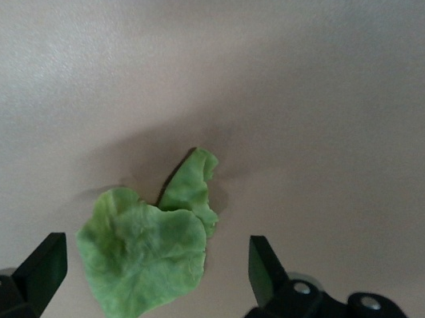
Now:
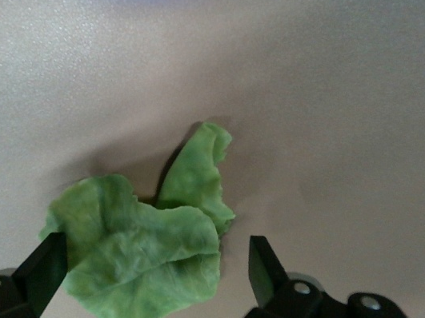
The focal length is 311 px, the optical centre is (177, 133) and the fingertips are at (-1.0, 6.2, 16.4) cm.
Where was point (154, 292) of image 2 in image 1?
[146, 287]
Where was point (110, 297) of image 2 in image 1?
[115, 288]
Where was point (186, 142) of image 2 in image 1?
[183, 161]
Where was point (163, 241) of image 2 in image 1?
[164, 238]
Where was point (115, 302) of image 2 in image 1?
[118, 293]
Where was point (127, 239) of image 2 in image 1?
[133, 238]
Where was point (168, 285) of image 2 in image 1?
[160, 280]
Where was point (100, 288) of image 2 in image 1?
[109, 280]
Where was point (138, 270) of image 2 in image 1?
[143, 263]
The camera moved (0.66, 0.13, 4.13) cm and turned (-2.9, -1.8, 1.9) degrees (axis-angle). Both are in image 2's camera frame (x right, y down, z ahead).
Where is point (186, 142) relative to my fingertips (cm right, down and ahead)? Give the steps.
Same point in image 1: (183, 161)
Lens distortion: small
Corrected for the turn = (183, 161) rotated by (2.9, 1.8, -1.9) degrees = (193, 145)
Shift in x = 193 - 186 = 7 px, too small to triangulate
Estimated depth ≈ 14.7 cm
Right of the camera = (x - centre x) · depth / focal length = (186 - 177) · 14.7 / 311 = 0.4 cm
Down from the camera = (y - centre y) · depth / focal length = (142 - 133) · 14.7 / 311 = 0.4 cm
Offset = (right, down, depth) - fingertips = (0.4, 0.4, 14.7) - (-1.0, 6.2, 16.4) = (1.4, -5.8, -1.7) cm
Is that point where the fingertips would close? no
